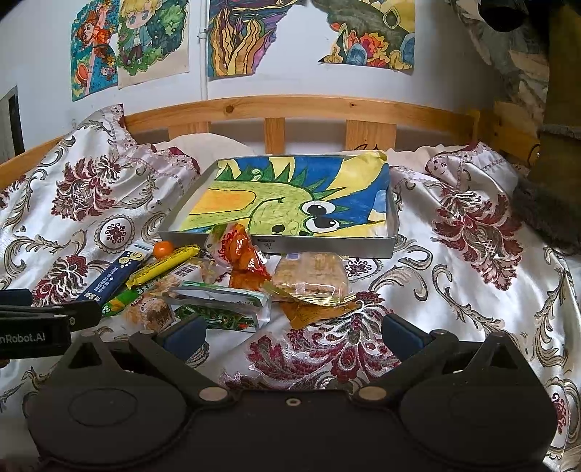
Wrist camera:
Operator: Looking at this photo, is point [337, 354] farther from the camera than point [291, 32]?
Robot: Nope
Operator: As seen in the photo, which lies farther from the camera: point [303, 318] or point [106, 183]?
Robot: Point [106, 183]
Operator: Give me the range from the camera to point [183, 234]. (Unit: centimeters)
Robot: 37.6 cm
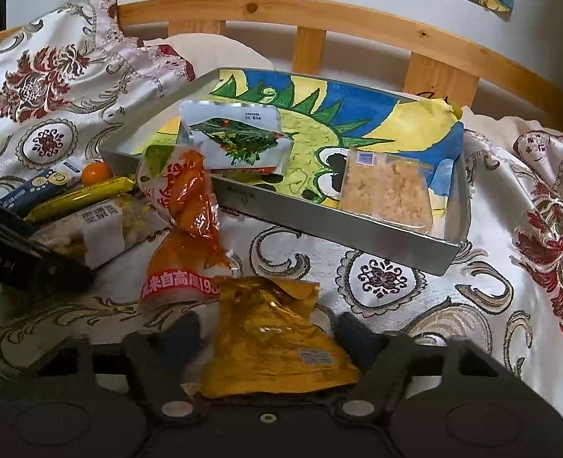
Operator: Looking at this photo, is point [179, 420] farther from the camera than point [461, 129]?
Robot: Nope
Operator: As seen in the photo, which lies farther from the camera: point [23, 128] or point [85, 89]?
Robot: Point [85, 89]
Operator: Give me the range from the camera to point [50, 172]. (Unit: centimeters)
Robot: 25.1 cm
